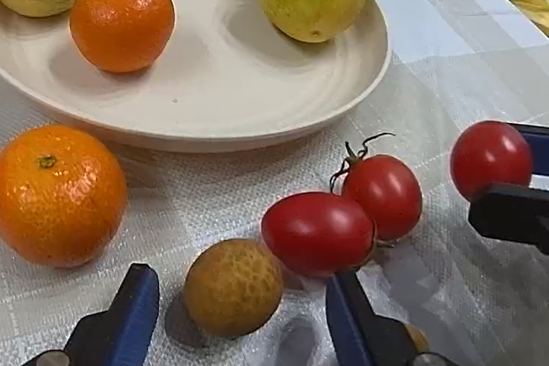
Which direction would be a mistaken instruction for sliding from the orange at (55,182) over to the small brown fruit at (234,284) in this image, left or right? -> left
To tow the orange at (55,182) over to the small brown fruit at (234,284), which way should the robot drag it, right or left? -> right
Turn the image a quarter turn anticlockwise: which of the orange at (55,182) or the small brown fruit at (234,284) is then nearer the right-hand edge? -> the small brown fruit
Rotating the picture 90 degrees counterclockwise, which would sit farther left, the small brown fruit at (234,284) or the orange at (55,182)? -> the orange
